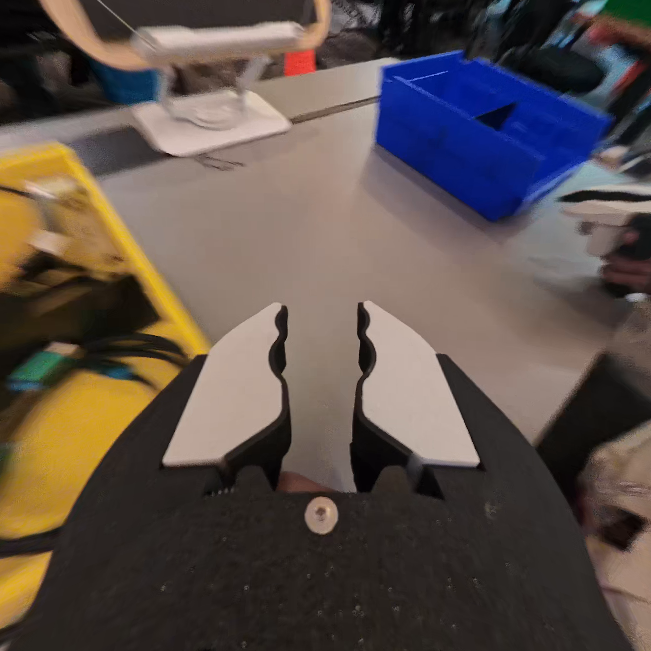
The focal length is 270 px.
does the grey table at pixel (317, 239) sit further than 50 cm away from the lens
nope
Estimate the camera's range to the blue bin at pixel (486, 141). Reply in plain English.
I'd say 35.4 cm.
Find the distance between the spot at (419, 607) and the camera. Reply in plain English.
The spot at (419, 607) sits about 3.9 cm away.
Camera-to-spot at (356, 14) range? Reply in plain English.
Approximately 309.8 cm.
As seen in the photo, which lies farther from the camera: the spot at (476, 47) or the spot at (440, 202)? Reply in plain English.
The spot at (476, 47).
